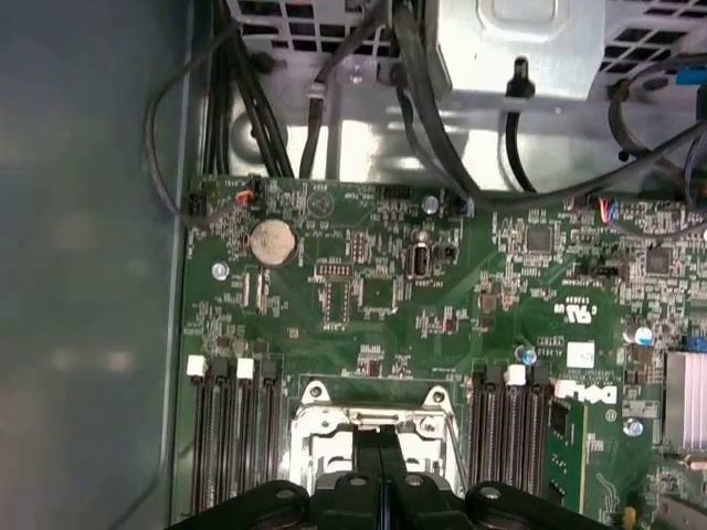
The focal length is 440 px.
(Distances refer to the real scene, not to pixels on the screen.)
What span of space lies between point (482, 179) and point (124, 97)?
159 millimetres

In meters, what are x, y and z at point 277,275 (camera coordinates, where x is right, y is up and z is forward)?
(-0.033, -0.003, 0.200)

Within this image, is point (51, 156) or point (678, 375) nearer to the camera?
point (51, 156)

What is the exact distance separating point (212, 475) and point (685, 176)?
0.253 metres

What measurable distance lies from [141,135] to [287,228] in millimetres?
68

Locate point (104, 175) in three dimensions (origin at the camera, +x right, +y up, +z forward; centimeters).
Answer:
(-7.6, 2.9, 13.3)

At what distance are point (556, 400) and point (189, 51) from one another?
223 millimetres

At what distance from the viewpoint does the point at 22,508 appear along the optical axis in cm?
10.5

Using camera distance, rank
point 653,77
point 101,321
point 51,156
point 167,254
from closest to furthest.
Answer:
point 51,156 → point 101,321 → point 167,254 → point 653,77

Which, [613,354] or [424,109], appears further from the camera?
[613,354]

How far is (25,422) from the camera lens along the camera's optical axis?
0.104 metres

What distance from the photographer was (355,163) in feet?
0.710

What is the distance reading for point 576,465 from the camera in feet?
0.566

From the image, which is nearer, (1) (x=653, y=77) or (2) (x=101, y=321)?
(2) (x=101, y=321)

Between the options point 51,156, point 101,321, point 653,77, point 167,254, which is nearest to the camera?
point 51,156

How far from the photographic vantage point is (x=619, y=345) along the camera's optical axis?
0.668ft

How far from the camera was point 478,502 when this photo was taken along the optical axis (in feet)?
0.340

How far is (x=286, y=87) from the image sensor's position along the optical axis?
21.9 cm

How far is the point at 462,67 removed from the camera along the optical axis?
0.122 metres

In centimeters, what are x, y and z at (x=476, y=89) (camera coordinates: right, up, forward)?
(3.5, 5.0, 12.2)

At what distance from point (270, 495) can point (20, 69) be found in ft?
0.360

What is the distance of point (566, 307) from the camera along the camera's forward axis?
0.667 feet

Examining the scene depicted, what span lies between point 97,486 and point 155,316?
63mm
